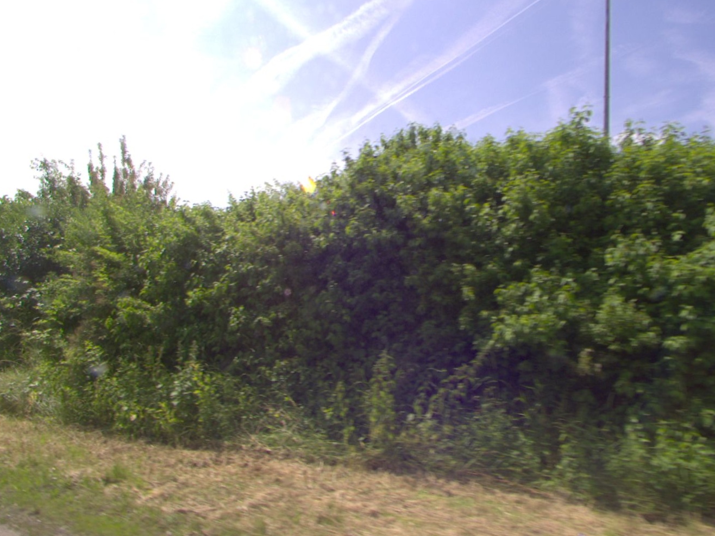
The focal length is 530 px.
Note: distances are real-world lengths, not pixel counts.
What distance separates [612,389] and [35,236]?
40.1 ft

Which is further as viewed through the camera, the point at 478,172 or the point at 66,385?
the point at 66,385

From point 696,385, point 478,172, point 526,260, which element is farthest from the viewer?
point 478,172

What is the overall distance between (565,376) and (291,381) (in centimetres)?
322

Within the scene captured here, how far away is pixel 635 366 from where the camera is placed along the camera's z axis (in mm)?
5044

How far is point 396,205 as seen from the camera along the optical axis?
6.76m

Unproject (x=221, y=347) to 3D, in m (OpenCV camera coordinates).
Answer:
(-1.95, 1.11, 7.68)

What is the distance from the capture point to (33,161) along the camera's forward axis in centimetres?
1674

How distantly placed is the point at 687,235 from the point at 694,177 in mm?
1000

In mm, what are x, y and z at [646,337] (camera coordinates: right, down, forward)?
(2549, 588, 4630)

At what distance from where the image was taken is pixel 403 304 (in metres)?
6.92

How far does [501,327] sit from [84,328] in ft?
24.3

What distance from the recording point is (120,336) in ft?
29.4

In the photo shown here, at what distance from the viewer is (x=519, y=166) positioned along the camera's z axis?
21.2 ft

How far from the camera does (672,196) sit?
5.74 m

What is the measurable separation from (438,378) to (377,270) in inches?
66.5

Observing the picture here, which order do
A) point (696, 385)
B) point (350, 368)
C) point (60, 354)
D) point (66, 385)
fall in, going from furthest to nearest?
point (60, 354)
point (66, 385)
point (350, 368)
point (696, 385)

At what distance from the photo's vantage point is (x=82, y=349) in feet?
26.3

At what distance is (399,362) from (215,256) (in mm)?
3515

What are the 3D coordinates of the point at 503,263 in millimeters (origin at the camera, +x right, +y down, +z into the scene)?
(1654, -47, 6000)

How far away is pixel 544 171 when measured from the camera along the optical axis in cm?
621

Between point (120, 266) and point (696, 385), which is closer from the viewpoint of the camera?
point (696, 385)

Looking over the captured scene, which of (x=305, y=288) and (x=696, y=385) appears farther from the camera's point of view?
(x=305, y=288)
